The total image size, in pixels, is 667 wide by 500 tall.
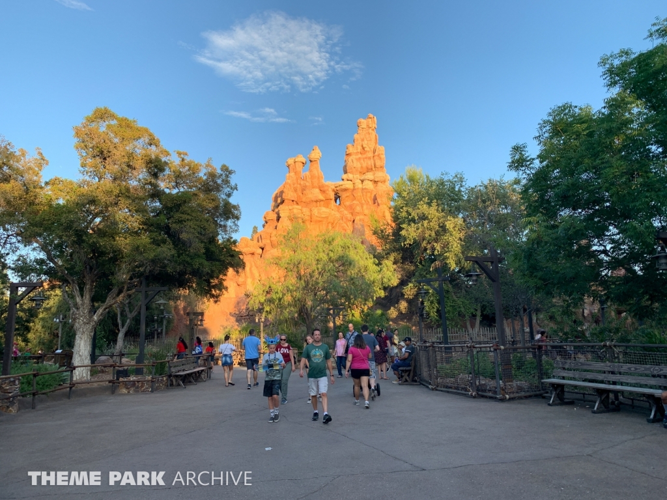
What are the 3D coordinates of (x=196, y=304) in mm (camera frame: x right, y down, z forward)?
(-14892, 5907, 50688)

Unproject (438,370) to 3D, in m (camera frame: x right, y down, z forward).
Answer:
(2.81, 3.23, 12.48)

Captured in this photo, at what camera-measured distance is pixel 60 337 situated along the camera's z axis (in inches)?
1192

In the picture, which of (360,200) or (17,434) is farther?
(360,200)

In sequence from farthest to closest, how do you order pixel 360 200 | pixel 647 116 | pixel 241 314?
1. pixel 360 200
2. pixel 241 314
3. pixel 647 116

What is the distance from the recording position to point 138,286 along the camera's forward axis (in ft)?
75.8

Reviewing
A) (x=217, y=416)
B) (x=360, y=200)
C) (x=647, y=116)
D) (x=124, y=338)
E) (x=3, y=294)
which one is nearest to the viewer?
(x=217, y=416)

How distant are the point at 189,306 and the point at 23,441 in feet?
146

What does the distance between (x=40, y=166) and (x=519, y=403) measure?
2083 cm

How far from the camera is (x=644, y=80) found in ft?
43.5

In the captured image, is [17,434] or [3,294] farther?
[3,294]

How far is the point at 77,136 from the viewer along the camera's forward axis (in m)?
21.1

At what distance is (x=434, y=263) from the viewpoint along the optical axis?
40438mm

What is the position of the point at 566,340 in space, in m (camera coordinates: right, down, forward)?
(6.60, 2.57, 13.22)

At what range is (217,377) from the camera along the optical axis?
2064 centimetres

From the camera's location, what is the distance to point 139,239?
19500 millimetres

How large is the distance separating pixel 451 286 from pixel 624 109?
1208 inches

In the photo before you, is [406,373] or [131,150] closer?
[406,373]

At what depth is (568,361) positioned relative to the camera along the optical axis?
30.1ft

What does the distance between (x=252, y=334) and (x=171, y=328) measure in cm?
3422

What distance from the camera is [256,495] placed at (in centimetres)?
456

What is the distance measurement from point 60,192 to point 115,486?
18.4 metres

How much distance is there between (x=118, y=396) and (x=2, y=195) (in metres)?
10.6
